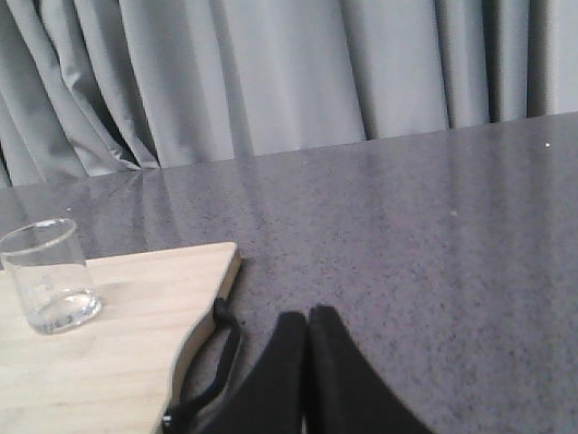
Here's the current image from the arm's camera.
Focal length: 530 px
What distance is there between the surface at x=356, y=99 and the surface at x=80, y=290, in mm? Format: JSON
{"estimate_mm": 467}
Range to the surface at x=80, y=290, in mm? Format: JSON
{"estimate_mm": 353}
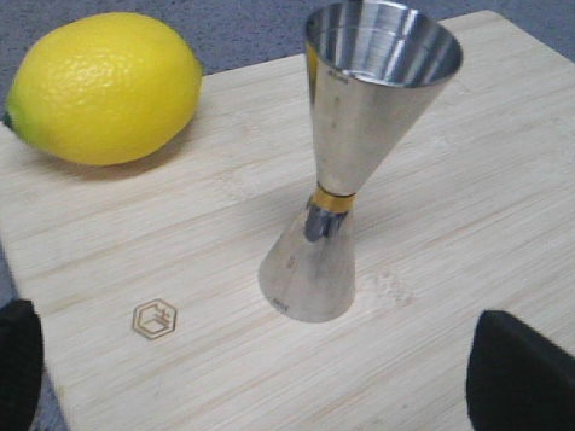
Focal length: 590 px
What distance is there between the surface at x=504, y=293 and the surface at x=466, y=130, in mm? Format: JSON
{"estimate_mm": 114}
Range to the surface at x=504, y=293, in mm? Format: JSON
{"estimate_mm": 265}
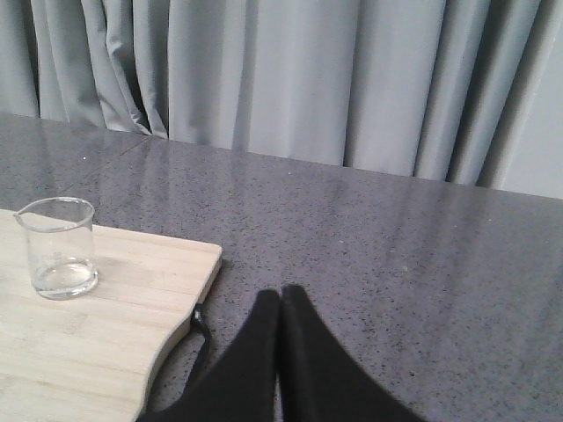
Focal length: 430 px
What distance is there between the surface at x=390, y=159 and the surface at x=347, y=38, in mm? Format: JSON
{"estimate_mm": 194}
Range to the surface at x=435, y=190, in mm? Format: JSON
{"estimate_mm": 640}
